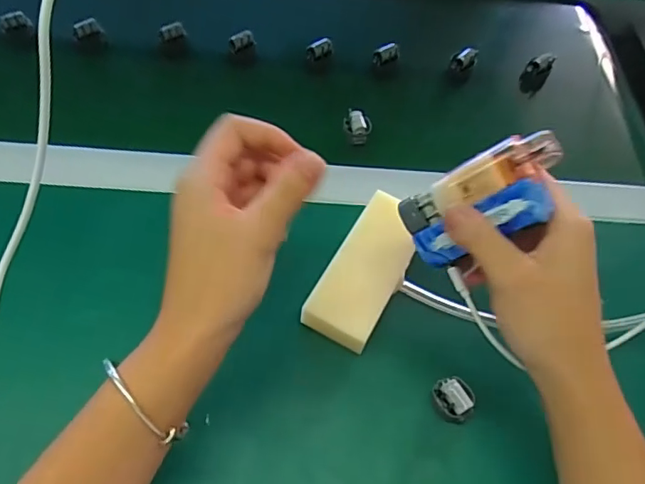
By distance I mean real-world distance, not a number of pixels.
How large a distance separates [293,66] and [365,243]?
258 mm

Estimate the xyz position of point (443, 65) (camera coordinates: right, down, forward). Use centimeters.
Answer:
(13.1, -19.0, 56.8)

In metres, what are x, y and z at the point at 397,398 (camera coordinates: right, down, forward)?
(0.052, 0.108, 0.363)

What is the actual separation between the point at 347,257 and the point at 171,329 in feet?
0.518

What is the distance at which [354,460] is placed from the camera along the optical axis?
340 mm

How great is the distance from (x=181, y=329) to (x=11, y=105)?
1.405ft

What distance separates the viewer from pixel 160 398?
264mm

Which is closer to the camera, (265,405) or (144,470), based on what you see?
(144,470)

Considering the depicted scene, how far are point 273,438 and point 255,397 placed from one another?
0.098 feet

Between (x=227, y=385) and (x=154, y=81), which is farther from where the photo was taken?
(x=154, y=81)

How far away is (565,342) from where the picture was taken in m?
0.273

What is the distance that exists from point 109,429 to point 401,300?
0.219 m

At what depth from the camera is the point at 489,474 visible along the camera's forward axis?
0.335m

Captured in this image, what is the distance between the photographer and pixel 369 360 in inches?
14.89

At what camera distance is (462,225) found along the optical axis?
0.972 feet

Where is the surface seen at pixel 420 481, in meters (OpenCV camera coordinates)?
(0.062, 0.152, 0.335)

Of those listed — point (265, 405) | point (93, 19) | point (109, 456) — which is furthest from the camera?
point (93, 19)

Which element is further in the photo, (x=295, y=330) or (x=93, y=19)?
(x=93, y=19)

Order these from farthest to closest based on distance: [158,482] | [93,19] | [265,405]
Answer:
1. [93,19]
2. [265,405]
3. [158,482]

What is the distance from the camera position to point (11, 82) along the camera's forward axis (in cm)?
54.2

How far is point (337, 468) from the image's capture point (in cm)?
33.6

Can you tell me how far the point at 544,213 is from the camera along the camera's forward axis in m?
0.290
